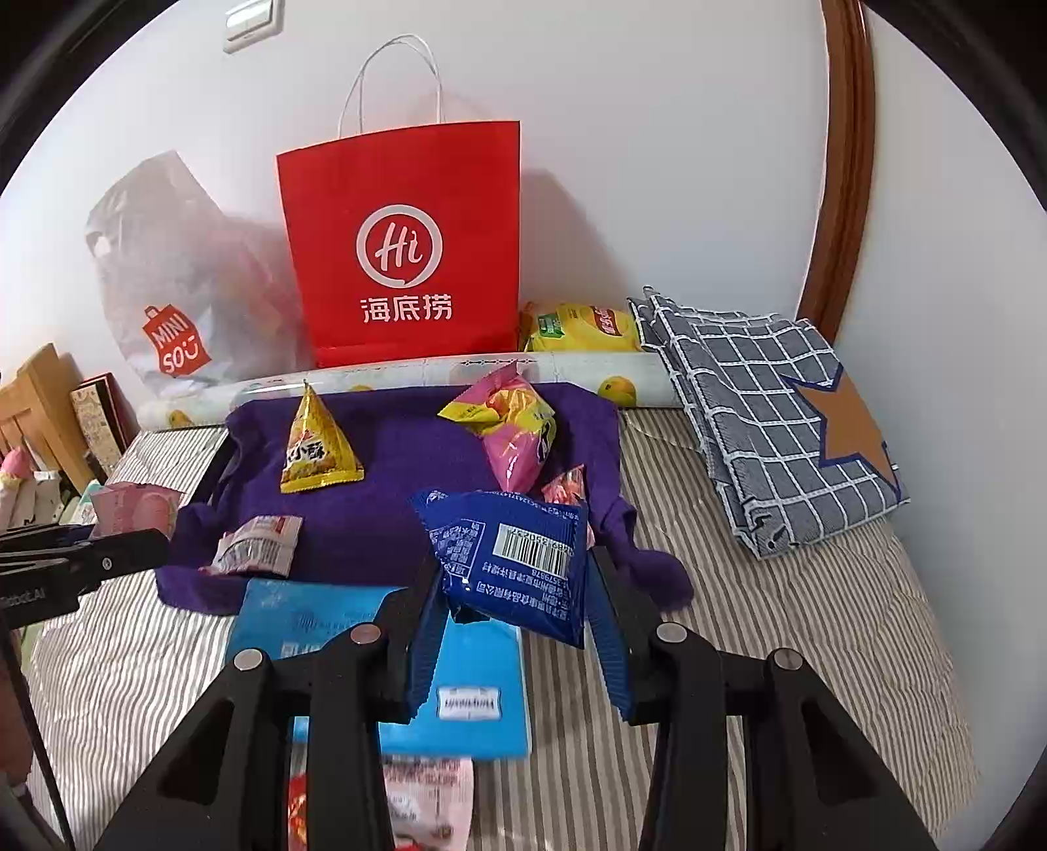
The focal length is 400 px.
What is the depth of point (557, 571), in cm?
10.2
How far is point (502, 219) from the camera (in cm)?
31.0
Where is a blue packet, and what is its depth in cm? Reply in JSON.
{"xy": [510, 554], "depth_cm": 10.5}
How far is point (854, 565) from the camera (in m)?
0.252
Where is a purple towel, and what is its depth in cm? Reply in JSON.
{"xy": [361, 530], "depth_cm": 28.0}
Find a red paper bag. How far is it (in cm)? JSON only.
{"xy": [401, 222], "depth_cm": 31.0}
